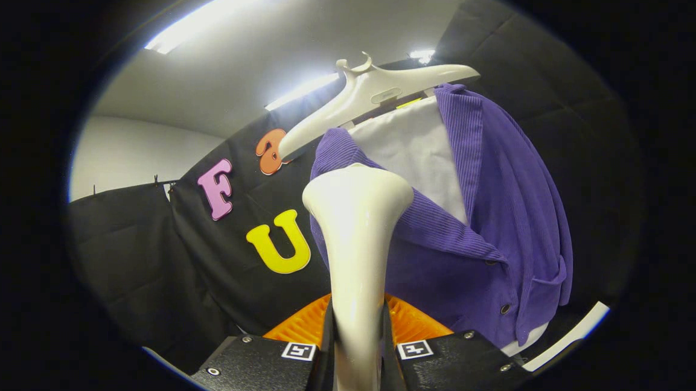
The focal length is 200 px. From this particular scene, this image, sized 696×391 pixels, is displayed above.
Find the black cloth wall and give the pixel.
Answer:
(162, 273)

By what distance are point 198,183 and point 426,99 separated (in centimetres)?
110.4

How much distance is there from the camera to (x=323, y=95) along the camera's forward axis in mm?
856

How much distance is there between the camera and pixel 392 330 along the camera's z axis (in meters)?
0.07

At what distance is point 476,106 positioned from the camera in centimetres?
18.3

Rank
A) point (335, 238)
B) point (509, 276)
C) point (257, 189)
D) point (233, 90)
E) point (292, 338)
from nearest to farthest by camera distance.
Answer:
point (292, 338), point (335, 238), point (509, 276), point (257, 189), point (233, 90)

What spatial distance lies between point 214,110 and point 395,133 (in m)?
2.48

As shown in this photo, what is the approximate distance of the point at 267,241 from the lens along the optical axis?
79.6cm

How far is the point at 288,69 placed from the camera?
185.7 cm

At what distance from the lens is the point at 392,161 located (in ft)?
0.78

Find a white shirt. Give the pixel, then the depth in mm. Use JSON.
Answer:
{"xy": [413, 146], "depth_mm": 232}

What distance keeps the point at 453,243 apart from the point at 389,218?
0.11 meters

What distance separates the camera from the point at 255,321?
0.71 meters

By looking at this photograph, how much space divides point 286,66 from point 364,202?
2.53m

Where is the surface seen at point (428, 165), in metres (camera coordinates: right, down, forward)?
(0.098, -0.043, 0.227)

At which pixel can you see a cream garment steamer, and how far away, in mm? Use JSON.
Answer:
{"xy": [357, 249], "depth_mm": 114}

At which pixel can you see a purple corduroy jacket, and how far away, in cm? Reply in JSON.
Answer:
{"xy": [494, 225], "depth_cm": 18.8}

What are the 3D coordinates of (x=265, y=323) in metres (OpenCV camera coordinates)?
(-0.416, 0.710, 0.712)

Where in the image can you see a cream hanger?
(373,95)

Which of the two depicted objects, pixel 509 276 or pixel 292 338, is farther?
pixel 509 276

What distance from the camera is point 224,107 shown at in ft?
5.93

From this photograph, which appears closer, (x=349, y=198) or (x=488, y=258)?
(x=349, y=198)
